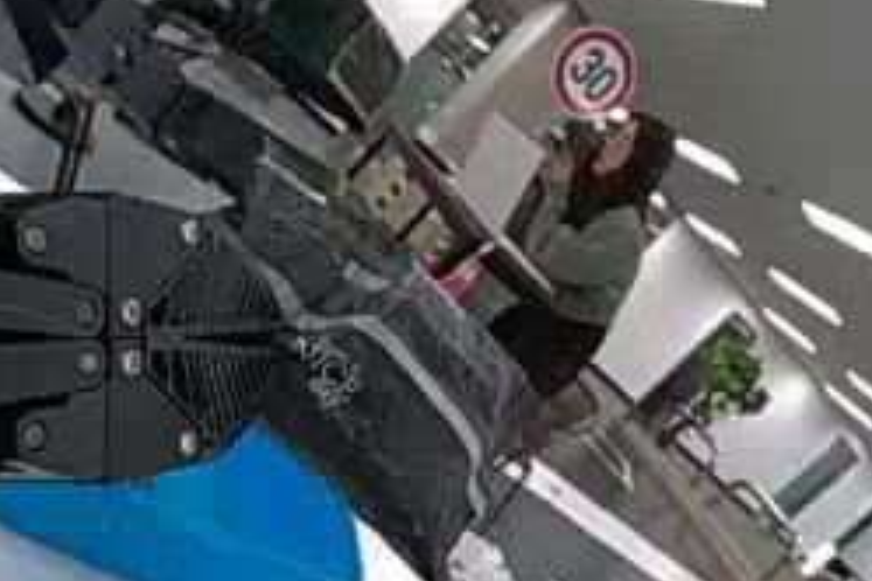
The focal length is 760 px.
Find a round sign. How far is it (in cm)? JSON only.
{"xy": [593, 78], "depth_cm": 369.0}
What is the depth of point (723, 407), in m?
7.383
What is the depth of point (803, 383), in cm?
737.0
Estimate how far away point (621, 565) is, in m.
4.361
